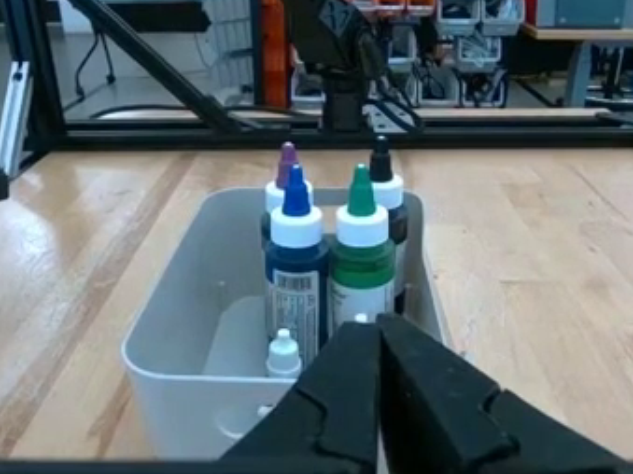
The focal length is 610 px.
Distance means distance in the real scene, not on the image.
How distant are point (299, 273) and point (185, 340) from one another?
0.072m

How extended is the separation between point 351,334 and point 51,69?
2.353ft

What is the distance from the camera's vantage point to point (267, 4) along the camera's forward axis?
2.446 metres

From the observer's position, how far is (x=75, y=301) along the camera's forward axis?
0.426 meters

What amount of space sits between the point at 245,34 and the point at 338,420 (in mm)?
2715

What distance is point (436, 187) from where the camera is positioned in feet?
1.989

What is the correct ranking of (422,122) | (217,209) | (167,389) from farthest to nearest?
(422,122) > (217,209) > (167,389)

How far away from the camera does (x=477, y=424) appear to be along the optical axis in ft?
0.216

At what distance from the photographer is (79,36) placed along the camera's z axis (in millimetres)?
4928

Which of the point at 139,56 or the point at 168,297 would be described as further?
the point at 139,56

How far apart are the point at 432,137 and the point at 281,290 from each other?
1.458 ft

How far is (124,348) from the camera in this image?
0.244 m

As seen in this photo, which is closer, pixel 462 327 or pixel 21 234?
pixel 462 327

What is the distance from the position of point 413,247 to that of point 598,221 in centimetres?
25.1

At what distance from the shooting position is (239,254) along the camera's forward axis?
15.99 inches

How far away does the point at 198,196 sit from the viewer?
0.596 meters

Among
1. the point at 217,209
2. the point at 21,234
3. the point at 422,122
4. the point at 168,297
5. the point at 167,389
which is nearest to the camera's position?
the point at 167,389

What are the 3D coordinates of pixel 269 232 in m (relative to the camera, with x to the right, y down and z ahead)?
(-0.026, -0.003, 0.332)

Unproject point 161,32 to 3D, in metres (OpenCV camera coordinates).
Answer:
(-1.115, -1.469, 4.330)

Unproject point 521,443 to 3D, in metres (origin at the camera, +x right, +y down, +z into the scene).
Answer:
(0.021, 0.021, 0.061)

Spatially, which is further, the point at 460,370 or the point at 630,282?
the point at 630,282

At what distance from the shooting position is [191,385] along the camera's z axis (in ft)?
0.743

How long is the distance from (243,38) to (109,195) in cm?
218.7
